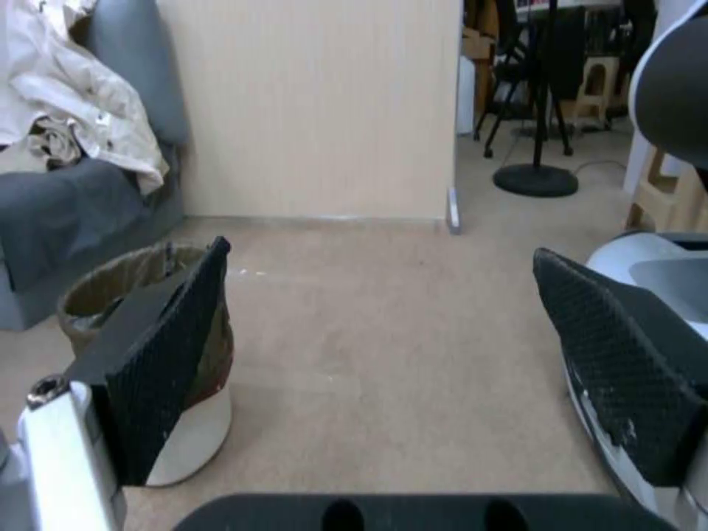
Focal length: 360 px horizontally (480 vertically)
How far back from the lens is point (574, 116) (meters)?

Approximately 3.311 meters.

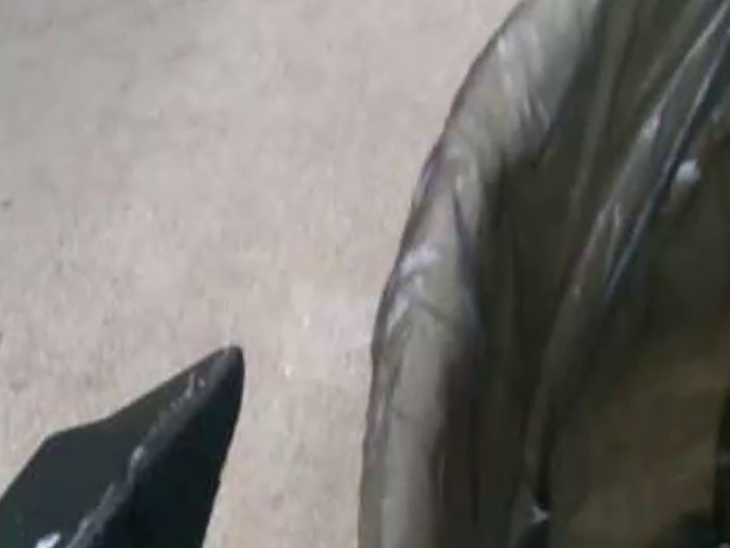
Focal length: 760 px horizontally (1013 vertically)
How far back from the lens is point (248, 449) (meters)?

Approximately 0.366 meters.

